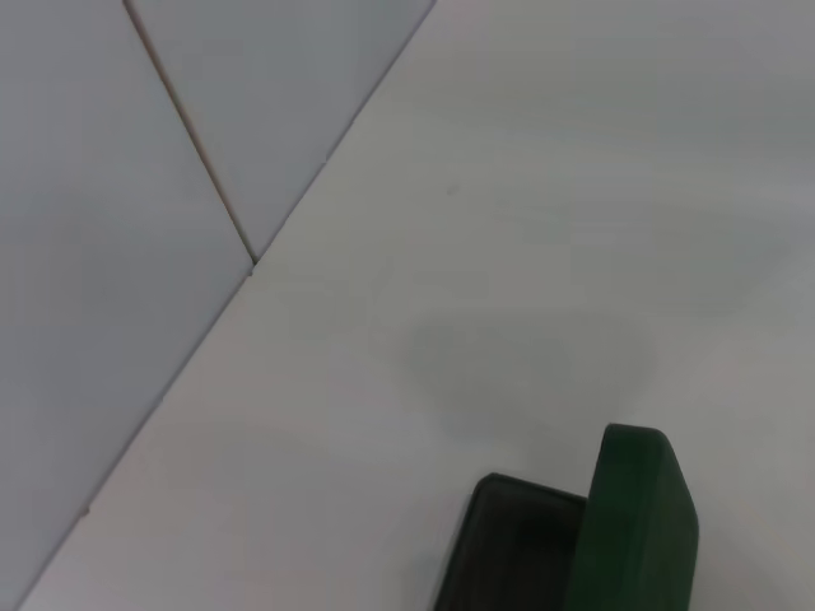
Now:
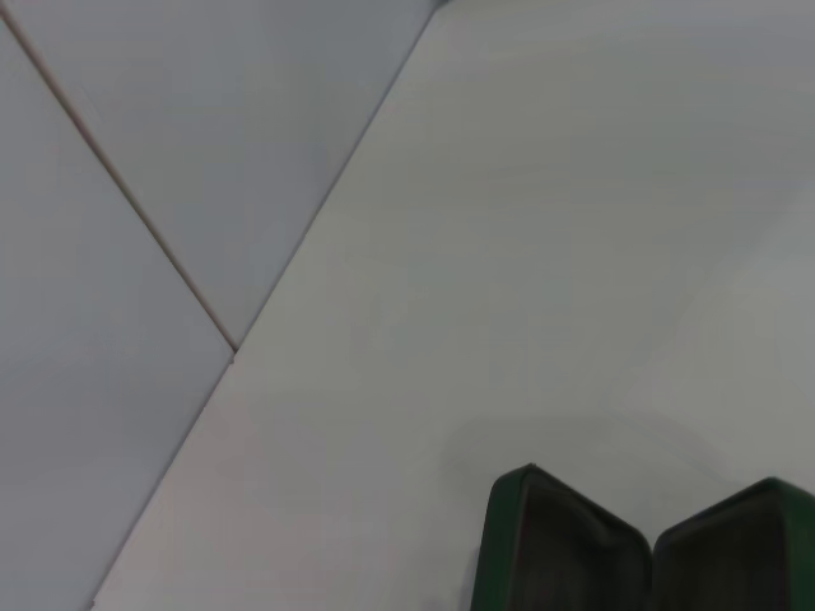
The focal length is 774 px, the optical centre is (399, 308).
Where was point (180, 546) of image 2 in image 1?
[182, 460]
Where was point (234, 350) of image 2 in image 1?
[254, 262]
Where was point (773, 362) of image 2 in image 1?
out of view
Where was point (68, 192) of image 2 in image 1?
[96, 69]
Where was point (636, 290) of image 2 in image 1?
[691, 256]
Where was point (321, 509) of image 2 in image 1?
[334, 443]
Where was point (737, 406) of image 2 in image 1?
[786, 399]
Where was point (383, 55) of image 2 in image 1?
out of view
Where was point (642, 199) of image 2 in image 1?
[709, 154]
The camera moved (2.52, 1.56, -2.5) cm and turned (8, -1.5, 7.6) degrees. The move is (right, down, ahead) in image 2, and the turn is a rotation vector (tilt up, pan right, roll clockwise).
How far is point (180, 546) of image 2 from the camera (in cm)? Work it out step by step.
Match in image 1: (182, 460)
Lens distortion: small
Corrected for the turn = (182, 460) rotated by (-8, 1.5, -7.6) degrees = (225, 602)
Shift in y = 602 - 546 = 56 px
Pixels from centre = 602 - 308 = 294 px
Depth = (focal length * move down - pixels from centre * move ahead) / shift = (774 * 1.56 - 294 * (-2.5)) / 56 = (1207.44 - (-735)) / 56 = 1942.44 / 56 = 34.7 cm
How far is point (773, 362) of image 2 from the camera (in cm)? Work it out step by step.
Match in image 1: out of view, so can't triangulate
Depth by eye ≈ 32.1 cm
